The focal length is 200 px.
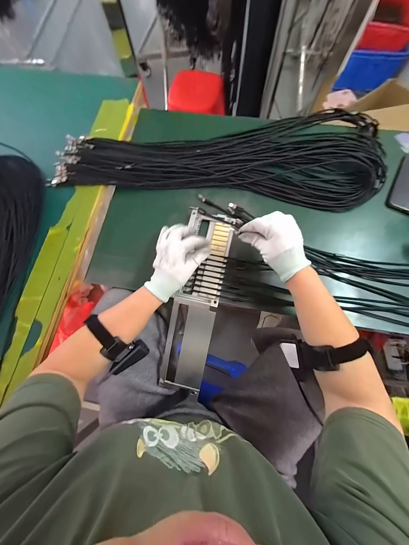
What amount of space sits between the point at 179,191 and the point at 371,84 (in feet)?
6.186

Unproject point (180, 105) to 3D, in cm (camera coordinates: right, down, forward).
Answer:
(-12.1, -84.6, 102.1)

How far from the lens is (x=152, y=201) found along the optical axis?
493 millimetres

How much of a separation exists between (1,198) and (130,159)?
0.890 feet

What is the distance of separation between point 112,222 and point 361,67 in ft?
6.525

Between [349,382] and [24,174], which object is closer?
[349,382]

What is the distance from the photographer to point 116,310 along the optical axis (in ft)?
1.153

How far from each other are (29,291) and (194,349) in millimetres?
356

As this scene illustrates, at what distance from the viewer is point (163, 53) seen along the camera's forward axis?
1380mm

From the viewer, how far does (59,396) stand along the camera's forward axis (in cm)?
27.9

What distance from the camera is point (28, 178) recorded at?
1.401ft

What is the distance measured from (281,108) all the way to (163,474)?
6.075 ft

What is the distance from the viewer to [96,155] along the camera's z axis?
1.633 feet

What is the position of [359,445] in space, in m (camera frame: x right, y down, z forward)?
(0.175, 0.196, 0.228)

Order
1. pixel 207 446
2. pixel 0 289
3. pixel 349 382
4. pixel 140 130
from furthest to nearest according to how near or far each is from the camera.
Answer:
pixel 140 130
pixel 0 289
pixel 349 382
pixel 207 446

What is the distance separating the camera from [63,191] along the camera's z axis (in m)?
0.486

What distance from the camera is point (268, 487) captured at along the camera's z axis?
0.204 metres

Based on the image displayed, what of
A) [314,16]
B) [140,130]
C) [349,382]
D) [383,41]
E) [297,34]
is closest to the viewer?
[349,382]

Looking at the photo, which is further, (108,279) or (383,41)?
(383,41)

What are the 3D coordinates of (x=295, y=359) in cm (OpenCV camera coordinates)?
(15.0, 14.4, 33.4)

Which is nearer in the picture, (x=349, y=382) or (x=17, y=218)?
(x=349, y=382)

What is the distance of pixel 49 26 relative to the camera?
1550 mm

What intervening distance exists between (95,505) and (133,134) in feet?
2.290
